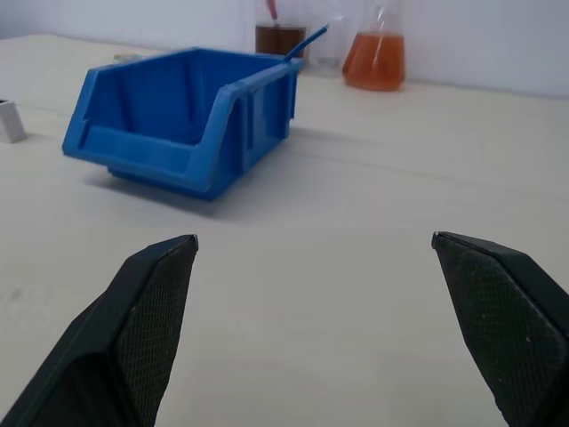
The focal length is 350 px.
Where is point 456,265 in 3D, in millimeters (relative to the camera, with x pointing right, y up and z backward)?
(45, -13, -91)

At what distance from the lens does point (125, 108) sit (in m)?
0.29

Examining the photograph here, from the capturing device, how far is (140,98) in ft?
1.01

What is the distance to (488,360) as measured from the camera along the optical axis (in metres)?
0.08

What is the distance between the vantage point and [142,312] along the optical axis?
0.07 metres

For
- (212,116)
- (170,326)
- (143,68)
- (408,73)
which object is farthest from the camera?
(408,73)

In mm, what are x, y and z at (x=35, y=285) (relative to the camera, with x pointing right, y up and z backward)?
(-132, -37, -187)

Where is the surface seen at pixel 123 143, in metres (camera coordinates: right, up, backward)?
(-0.113, 0.051, -0.250)

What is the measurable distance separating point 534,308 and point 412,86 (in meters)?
0.61

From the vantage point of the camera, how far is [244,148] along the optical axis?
0.27 m

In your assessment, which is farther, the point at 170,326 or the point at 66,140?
the point at 66,140

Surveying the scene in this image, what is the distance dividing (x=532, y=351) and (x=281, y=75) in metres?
0.28

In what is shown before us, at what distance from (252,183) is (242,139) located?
4.1cm

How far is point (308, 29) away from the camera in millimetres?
609

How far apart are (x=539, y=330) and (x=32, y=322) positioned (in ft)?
0.65

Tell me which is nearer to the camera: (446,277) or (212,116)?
(446,277)

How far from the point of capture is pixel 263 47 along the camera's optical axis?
0.59 meters

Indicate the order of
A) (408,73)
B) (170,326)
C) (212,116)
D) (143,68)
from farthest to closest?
(408,73), (143,68), (212,116), (170,326)

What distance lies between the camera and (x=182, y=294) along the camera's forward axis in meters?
0.09

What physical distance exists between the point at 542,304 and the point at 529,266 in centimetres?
1.2

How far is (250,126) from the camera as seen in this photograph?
0.28 m
